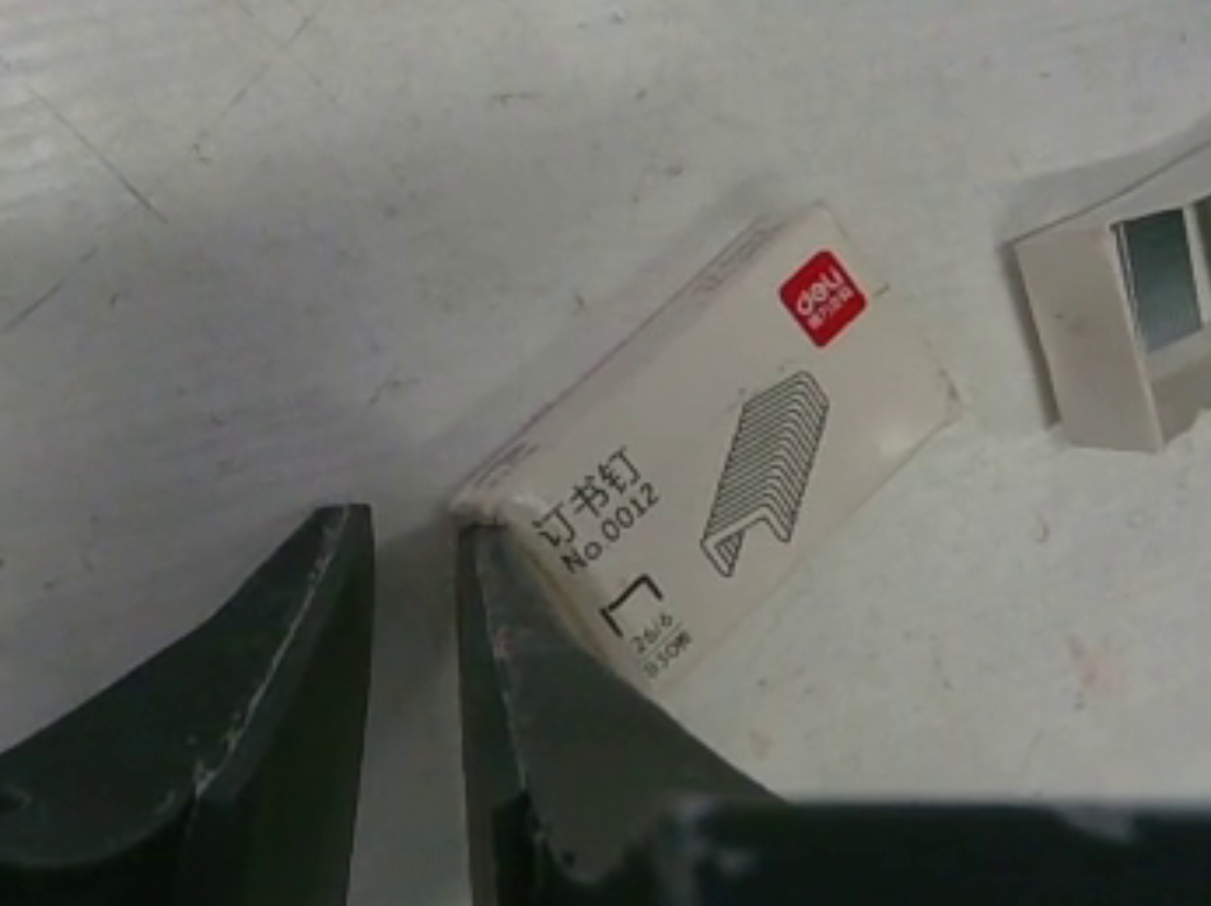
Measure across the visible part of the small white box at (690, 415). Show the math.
True size ~ 3.1 cm
Edge pixels: (624, 344), (809, 544)
Apparent size = sqrt((809 - 624)**2 + (544 - 344)**2) = 272 px
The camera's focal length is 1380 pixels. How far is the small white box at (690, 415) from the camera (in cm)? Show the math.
Distance = focal length * true size / apparent size = 1380 * 3.1 / 272 = 15.7 cm
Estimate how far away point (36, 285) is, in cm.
13.9
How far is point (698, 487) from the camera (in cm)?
14.9
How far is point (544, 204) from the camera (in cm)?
15.8
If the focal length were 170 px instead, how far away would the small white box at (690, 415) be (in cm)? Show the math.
Distance = focal length * true size / apparent size = 170 * 3.1 / 272 = 1.9 cm
